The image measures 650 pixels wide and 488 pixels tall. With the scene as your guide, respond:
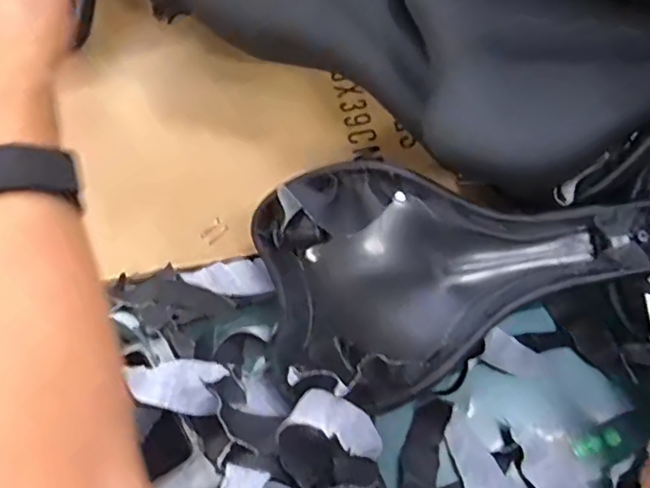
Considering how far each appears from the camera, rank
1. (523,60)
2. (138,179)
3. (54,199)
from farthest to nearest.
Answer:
(138,179), (523,60), (54,199)

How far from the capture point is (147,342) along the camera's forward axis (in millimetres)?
367

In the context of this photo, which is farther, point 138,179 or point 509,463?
point 138,179

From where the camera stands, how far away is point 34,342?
0.23 metres

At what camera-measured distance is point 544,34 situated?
12.63 inches

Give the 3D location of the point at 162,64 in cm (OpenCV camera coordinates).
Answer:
(-11.2, -12.4, 42.3)

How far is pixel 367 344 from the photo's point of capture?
35.0 cm

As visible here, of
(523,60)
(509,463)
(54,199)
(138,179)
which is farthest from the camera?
(138,179)

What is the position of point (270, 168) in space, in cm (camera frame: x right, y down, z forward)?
(-3.7, -5.1, 41.2)

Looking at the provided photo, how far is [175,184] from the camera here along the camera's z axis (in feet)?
1.35

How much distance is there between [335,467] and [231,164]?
8.09 inches

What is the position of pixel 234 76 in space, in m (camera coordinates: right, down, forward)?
(-0.063, -0.117, 0.425)

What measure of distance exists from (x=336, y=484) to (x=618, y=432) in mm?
175

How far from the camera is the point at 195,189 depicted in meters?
0.41

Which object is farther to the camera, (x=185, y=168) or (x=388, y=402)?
(x=185, y=168)

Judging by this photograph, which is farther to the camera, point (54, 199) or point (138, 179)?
point (138, 179)

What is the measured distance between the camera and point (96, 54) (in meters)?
0.43

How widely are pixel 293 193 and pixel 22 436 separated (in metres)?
0.17

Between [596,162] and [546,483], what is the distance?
0.620 ft

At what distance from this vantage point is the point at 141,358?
1.166 feet

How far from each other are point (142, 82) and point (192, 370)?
19.9 centimetres

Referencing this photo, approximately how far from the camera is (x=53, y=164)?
0.915 feet

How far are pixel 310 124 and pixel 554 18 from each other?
0.559 feet
